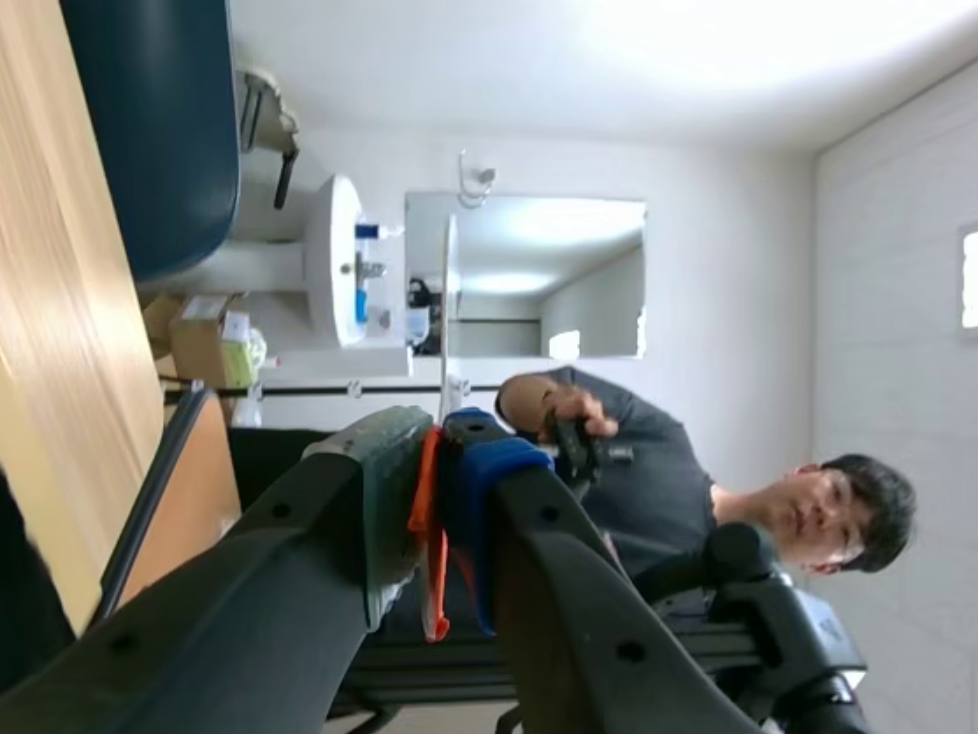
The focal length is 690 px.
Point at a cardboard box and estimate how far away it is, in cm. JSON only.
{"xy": [208, 332], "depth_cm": 198.3}
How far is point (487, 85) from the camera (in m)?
2.253
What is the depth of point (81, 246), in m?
0.435
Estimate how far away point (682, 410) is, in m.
2.748
